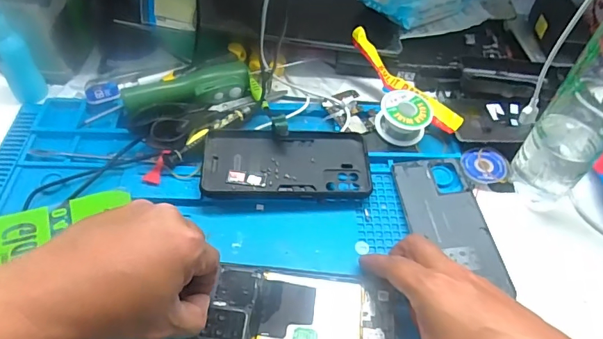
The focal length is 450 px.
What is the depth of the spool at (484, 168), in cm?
46.1
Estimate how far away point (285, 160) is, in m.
0.439
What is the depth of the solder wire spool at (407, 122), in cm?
47.7
